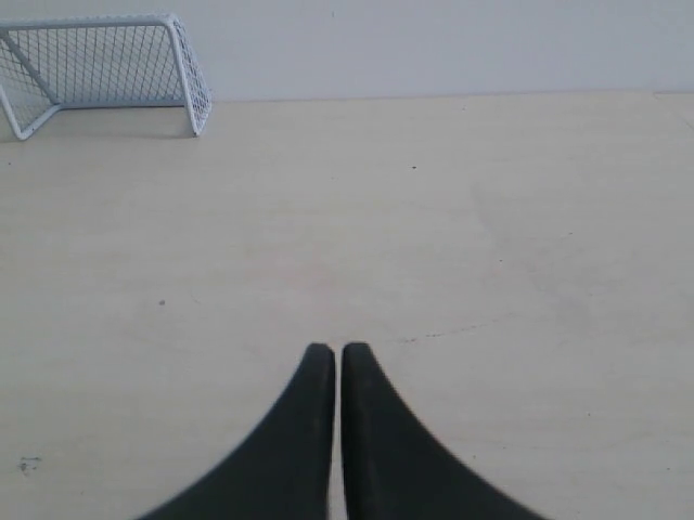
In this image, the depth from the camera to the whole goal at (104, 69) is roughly 62.5 centimeters.
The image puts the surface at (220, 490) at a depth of 6.4 centimeters.
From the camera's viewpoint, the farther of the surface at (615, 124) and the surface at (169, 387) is the surface at (615, 124).
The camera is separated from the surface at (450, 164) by 53.0 centimeters.
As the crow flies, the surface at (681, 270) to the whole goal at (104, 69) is 61.4 centimeters.
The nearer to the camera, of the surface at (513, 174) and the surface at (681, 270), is the surface at (681, 270).
